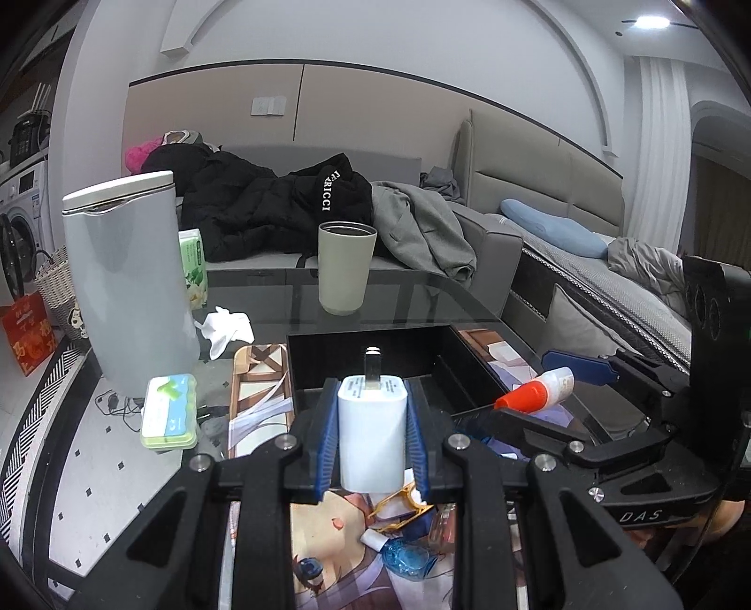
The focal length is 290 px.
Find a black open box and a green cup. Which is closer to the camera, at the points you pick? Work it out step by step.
Black open box: at (328, 363), depth ≈ 28.1 cm
Green cup: at (346, 267), depth ≈ 40.0 cm
Depths: 28.1 < 40.0
Closer: black open box
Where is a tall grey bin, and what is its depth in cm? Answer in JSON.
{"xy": [126, 281], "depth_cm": 18.7}
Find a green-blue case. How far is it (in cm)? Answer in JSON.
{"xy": [169, 413], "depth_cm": 18.8}
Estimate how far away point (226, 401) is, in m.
0.260
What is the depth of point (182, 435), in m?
0.176
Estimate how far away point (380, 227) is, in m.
0.872
